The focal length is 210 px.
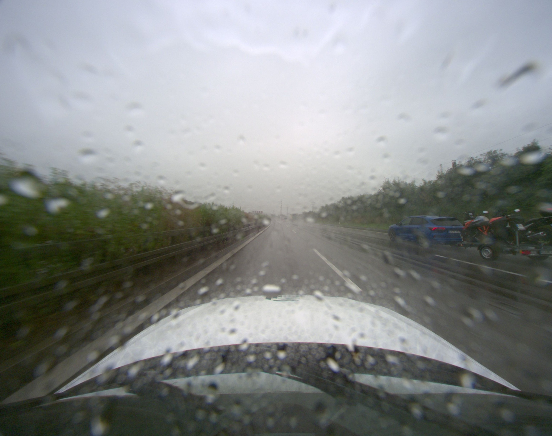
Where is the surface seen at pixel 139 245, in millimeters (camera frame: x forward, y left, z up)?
(4288, 2914, -594)

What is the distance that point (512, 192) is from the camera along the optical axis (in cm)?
1779

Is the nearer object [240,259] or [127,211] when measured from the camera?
[127,211]

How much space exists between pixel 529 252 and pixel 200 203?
11.7 m

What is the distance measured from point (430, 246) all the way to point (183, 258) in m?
10.5

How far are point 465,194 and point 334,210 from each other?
4746cm

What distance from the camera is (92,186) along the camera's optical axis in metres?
3.63

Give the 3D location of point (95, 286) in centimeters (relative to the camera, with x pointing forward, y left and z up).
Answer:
(353, 315, -118)

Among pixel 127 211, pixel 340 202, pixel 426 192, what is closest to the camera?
pixel 127 211

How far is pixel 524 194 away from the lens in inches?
692

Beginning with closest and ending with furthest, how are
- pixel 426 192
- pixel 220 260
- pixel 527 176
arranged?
pixel 220 260
pixel 527 176
pixel 426 192

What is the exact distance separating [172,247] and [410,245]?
11.1m

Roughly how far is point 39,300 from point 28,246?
708mm

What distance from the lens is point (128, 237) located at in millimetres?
4229

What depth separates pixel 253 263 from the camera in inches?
276

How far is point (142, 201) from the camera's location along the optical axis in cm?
508

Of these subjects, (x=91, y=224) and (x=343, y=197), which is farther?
(x=343, y=197)

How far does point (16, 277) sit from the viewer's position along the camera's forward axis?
2.50 m

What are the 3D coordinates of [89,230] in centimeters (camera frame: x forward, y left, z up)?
(333, 307, -22)

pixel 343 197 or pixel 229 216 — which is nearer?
pixel 229 216

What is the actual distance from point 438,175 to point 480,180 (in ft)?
19.8

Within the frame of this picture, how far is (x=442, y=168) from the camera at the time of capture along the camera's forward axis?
2763cm

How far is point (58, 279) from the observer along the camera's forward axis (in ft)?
9.44
